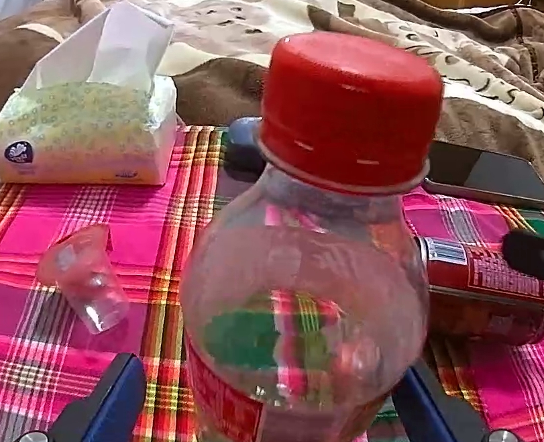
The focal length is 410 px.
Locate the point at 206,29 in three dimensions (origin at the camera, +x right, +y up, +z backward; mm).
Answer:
(-138, 406, -802)

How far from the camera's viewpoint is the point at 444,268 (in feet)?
0.605

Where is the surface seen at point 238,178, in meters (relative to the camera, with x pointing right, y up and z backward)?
(-0.024, 0.031, -0.301)

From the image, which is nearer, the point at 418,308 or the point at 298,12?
the point at 418,308

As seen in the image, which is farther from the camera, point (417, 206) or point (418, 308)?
point (417, 206)

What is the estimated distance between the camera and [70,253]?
0.181 m

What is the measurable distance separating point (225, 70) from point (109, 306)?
1.322 feet

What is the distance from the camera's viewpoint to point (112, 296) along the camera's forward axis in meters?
0.191

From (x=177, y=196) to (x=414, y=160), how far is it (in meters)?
0.235

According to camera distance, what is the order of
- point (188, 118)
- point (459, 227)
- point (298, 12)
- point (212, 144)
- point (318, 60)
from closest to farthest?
point (318, 60) → point (459, 227) → point (212, 144) → point (188, 118) → point (298, 12)

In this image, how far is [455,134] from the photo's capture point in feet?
1.719

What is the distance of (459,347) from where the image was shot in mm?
205

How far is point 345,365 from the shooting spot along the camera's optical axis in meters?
0.074

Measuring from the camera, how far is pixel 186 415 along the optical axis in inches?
6.42

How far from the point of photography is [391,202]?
6.6 cm

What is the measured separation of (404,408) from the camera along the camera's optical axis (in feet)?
0.304

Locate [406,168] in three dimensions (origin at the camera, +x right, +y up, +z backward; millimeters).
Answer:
(21, 8, -61)

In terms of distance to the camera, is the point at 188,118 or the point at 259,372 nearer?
the point at 259,372

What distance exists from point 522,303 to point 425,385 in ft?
0.416

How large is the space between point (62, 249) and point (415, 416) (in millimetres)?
167

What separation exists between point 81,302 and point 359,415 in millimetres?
152

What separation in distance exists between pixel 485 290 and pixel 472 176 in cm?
18.9

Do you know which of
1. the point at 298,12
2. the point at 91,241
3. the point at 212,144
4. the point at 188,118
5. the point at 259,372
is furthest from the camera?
the point at 298,12
